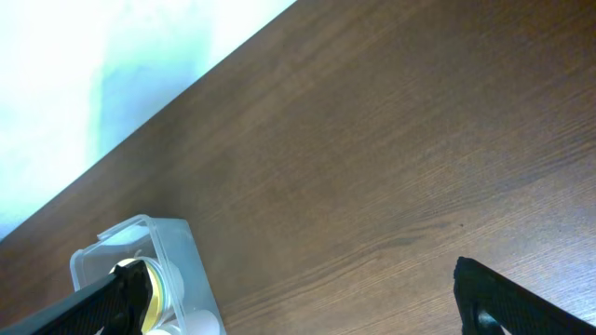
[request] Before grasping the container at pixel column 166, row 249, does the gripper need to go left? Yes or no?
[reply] Yes
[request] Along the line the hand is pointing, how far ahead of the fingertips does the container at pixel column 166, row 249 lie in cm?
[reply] ~27.8 centimetres
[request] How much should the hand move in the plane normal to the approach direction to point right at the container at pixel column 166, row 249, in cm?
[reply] Left 19.2 centimetres and down 22.4 centimetres
